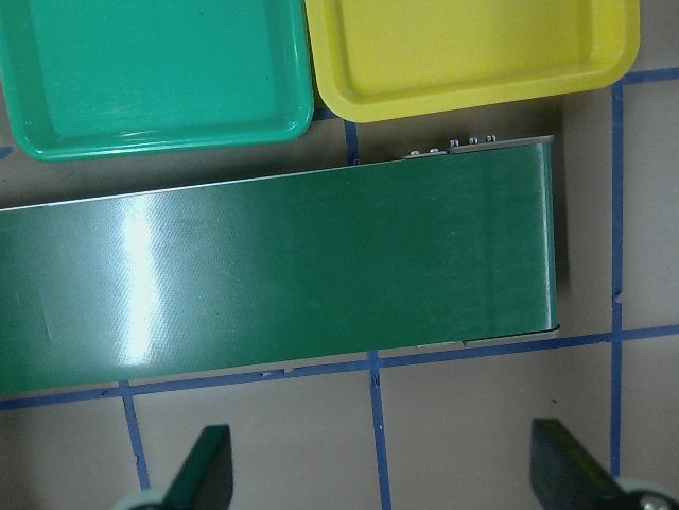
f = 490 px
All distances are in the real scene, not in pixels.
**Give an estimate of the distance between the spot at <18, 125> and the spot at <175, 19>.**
157 millimeters.

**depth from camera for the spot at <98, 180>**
439 millimeters.

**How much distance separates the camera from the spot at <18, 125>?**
406 millimeters.

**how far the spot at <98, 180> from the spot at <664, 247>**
521 millimeters.

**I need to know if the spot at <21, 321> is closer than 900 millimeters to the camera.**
Yes.

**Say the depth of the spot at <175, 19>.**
412 millimeters.

